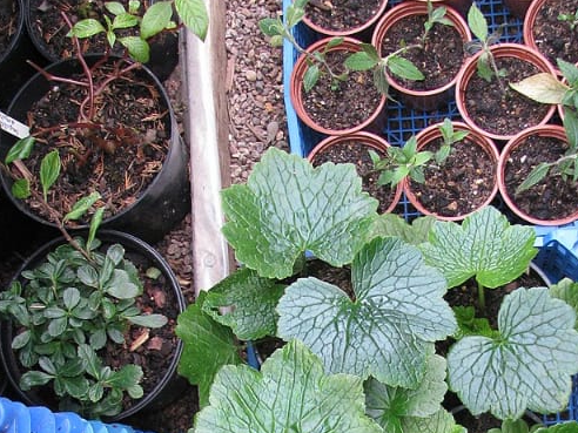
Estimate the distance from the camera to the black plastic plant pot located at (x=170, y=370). 107.1 cm or so.
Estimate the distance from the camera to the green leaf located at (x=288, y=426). 86.3 cm or so.
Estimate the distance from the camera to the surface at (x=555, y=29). 110.3 cm or so.
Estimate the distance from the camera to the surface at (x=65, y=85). 110.8 cm or so.
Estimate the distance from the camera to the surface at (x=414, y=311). 87.0 cm or so.
